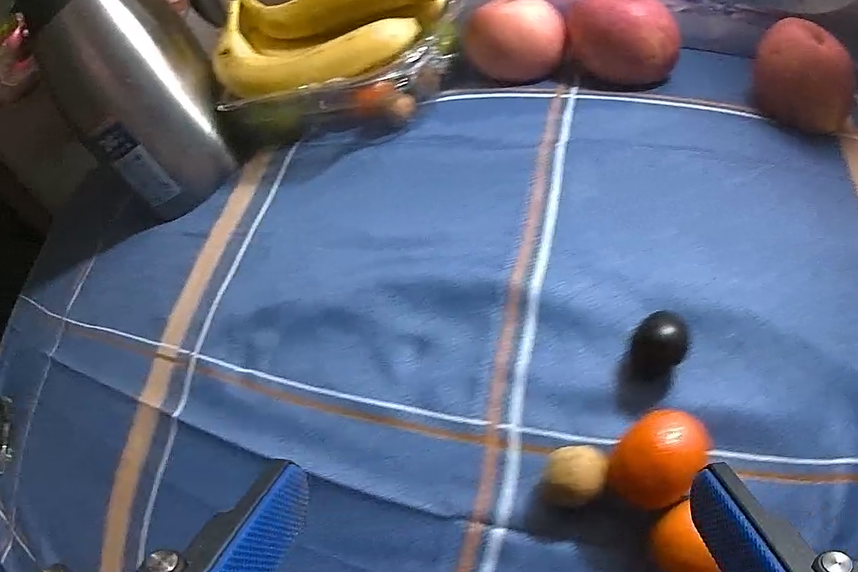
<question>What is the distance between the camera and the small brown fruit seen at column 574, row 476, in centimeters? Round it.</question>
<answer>16</answer>
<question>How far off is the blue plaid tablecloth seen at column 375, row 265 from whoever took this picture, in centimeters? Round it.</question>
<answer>24</answer>
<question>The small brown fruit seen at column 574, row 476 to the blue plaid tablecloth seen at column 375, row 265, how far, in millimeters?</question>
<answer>151</answer>
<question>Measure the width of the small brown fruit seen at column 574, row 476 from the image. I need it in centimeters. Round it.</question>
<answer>2</answer>
